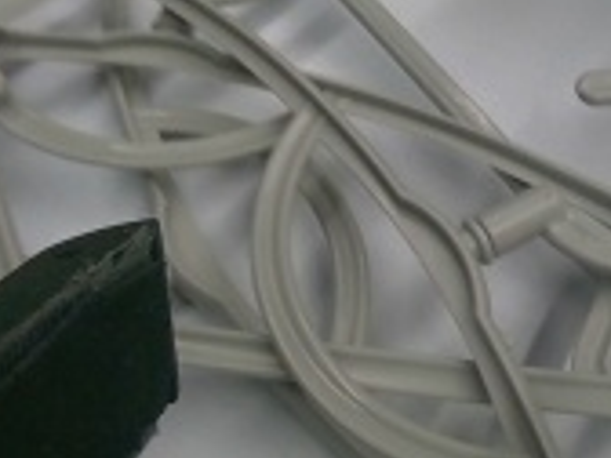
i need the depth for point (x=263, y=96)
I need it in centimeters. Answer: around 29 cm
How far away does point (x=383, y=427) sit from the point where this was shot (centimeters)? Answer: around 19 cm
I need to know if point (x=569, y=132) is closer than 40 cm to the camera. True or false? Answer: true
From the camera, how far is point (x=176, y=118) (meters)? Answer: around 0.28 m
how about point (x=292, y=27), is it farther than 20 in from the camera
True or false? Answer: false
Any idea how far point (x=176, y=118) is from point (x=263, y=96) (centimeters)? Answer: around 3 cm
